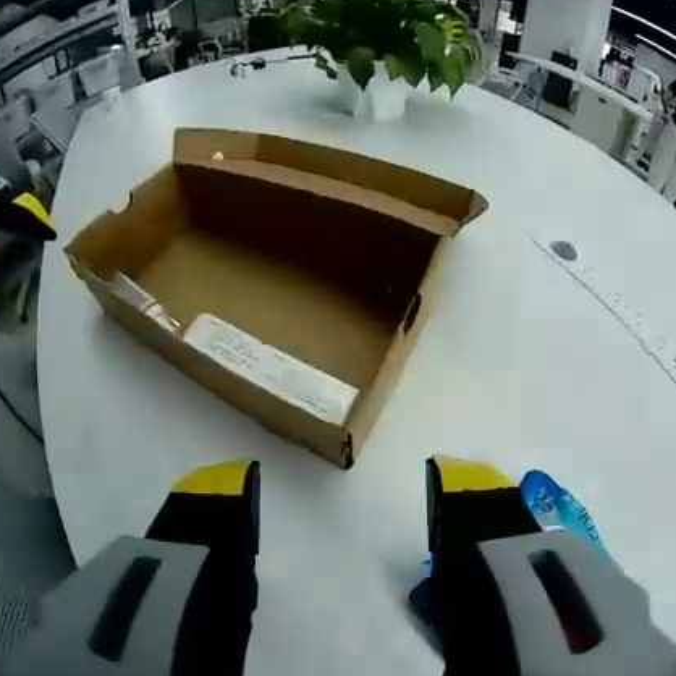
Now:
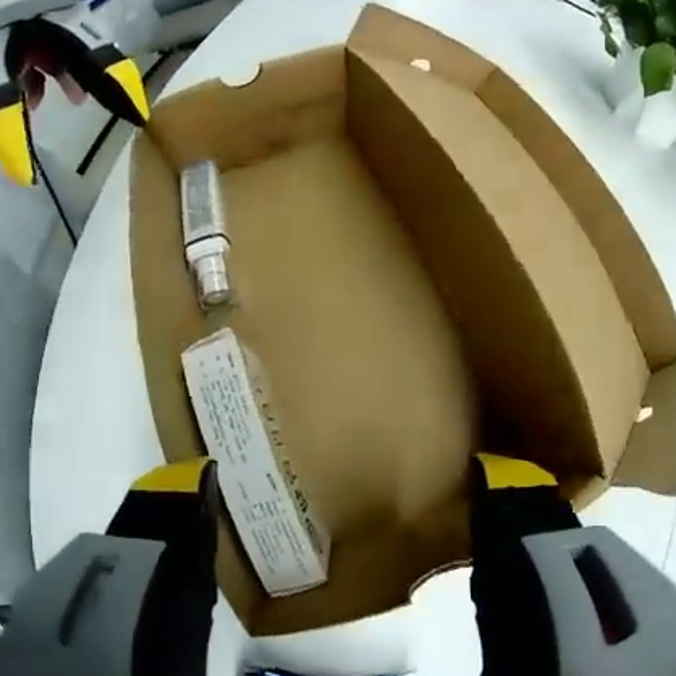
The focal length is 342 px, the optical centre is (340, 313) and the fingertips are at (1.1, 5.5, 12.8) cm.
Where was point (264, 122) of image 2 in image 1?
[145, 232]
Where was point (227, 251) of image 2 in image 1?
[167, 310]
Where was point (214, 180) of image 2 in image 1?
[131, 281]
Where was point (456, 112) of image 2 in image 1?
[253, 168]
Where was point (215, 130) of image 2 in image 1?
[118, 247]
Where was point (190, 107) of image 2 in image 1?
[95, 236]
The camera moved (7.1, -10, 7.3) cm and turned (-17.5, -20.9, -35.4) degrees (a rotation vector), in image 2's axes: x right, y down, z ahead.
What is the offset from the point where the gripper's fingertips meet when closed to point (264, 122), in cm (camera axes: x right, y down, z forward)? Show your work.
Same point in image 1: (145, 232)
Lens distortion: too large to triangulate
Depth ≈ 21.6 cm
Right of the camera ≈ -5.6 cm
Down from the camera ≈ -13.9 cm
Offset = (right, down, depth) − fingertips = (-5.6, -13.9, 21.6) − (1.1, 5.5, 12.8) = (-6.7, -19.4, 8.8) cm
Is that point where the fingertips would close? no
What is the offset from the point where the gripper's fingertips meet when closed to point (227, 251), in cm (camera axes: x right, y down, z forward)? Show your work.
Same point in image 1: (167, 310)
Lens distortion: too large to triangulate
Depth ≈ 20.5 cm
Right of the camera ≈ -7.2 cm
Down from the camera ≈ -3.9 cm
Offset = (right, down, depth) − fingertips = (-7.2, -3.9, 20.5) − (1.1, 5.5, 12.8) = (-8.3, -9.4, 7.7) cm
Is that point where the fingertips would close? no
